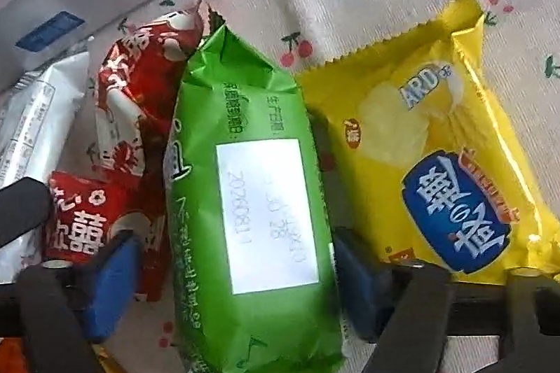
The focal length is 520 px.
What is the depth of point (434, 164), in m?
0.132
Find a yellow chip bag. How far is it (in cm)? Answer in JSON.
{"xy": [438, 163], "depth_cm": 13.2}
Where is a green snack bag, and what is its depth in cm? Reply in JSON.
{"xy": [249, 191], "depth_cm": 12.8}
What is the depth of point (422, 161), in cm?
13.4
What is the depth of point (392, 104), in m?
0.141
